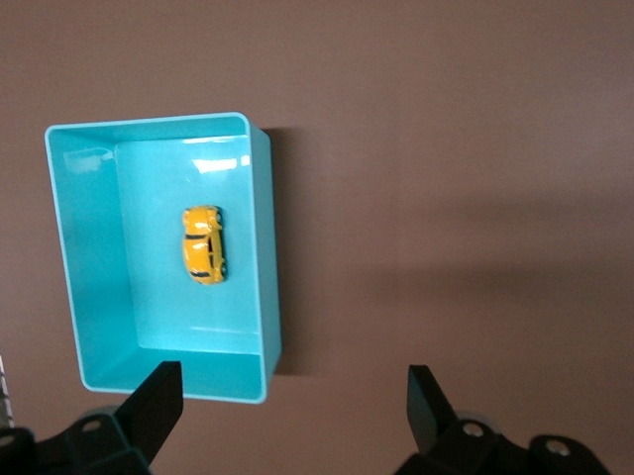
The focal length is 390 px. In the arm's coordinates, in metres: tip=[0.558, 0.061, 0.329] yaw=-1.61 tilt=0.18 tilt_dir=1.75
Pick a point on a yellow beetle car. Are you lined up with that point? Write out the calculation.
Yellow beetle car: pixel (203, 256)
Spot straight below the gripper: (358, 256)
Error right in the picture: about -0.195 m
Error up in the picture: about 0.003 m
Picture right, in the arm's axes = (cos(yaw), sin(yaw)) = (cos(-1.61), sin(-1.61)) = (-0.039, -0.999)
Picture up, in the arm's axes = (-sin(yaw), cos(yaw)) = (0.999, -0.039)
Move = error right * picture right + error up * picture up = -0.195 * (-0.039, -0.999) + 0.003 * (0.999, -0.039) = (0.011, 0.195) m
Target = tip + move = (0.558, 0.061) + (0.011, 0.195) = (0.569, 0.256) m
Distance to move = sqrt(0.011^2 + 0.195^2) = 0.195 m
Lined up (within 0.02 m)? 0.195 >= 0.02, so no
